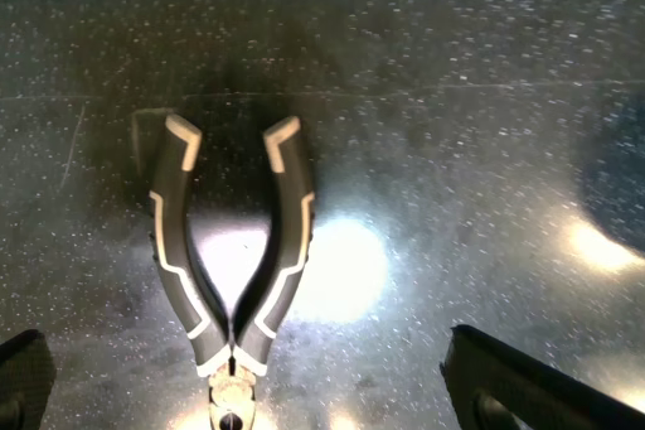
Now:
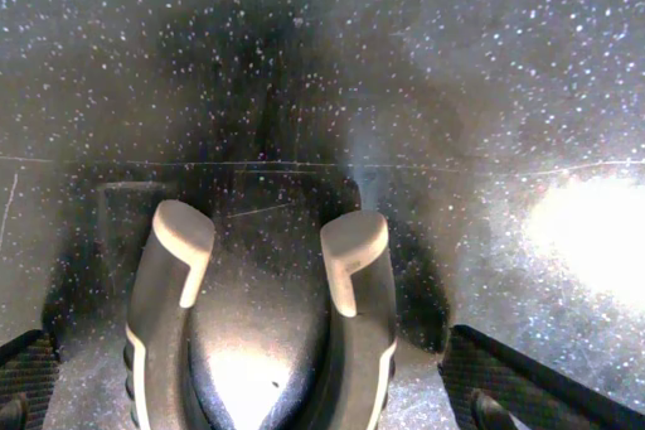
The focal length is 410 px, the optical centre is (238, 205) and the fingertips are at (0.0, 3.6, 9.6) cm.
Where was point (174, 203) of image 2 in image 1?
[177, 115]
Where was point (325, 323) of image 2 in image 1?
[272, 196]
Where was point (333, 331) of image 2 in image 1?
[275, 193]
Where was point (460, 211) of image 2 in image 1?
[348, 120]
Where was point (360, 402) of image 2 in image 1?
[294, 233]
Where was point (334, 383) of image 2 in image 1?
[278, 226]
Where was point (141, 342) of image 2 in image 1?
[160, 196]
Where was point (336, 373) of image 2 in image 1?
[279, 220]
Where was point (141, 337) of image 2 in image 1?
[160, 193]
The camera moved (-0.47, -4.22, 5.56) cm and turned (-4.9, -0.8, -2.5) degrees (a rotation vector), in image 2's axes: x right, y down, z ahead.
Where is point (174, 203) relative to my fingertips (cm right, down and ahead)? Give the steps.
In image 1: (177, 115)
Lens distortion: small
Corrected for the turn = (177, 115) rotated by (4.9, 0.8, 2.5) degrees = (186, 75)
Parallax in y = 75 − 203 = -128 px
Pixels from centre = 75 − 205 = -130 px
Depth = (focal length × move down − pixels from centre × move ahead) ÷ parallax = (410 × (-4.22) − (-130) × 5.56) ÷ (-128) = (-1730.2 − (-722.8)) ÷ (-128) = -1007.4 ÷ (-128) = 7.9 cm
Right of the camera = (x − centre x) × depth ÷ focal length = (174 − 238) × 7.9 ÷ 410 = -1.2 cm
Down from the camera = (y − centre y) × depth ÷ focal length = (203 − 205) × 7.9 ÷ 410 = 0.0 cm
From the fingertips = (right, down, depth) − fingertips = (-1.2, 0.0, 7.9) − (0.0, 3.6, 9.6) = (-1.2, -3.6, -1.7) cm
Between the fingers? no
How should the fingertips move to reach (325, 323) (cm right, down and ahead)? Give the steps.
In image 1: (272, 196)
Lens distortion: small
Corrected for the turn = (272, 196) rotated by (4.9, 0.8, 2.5) degrees = (279, 162)
Parallax in y = 162 − 323 = -161 px
Pixels from centre = 162 − 205 = -43 px
Depth = (focal length × move down − pixels from centre × move ahead) ÷ parallax = (410 × (-4.22) − (-43) × 5.56) ÷ (-161) = (-1730.2 − (-239.08)) ÷ (-161) = -1491.12 ÷ (-161) = 9.3 cm
Right of the camera = (x − centre x) × depth ÷ focal length = (325 − 238) × 9.3 ÷ 410 = 2.0 cm
Down from the camera = (y − centre y) × depth ÷ focal length = (323 − 205) × 9.3 ÷ 410 = 2.7 cm
From the fingertips = (right, down, depth) − fingertips = (2.0, 2.7, 9.3) − (0.0, 3.6, 9.6) = (2.0, -0.9, -0.3) cm
Between the fingers? yes
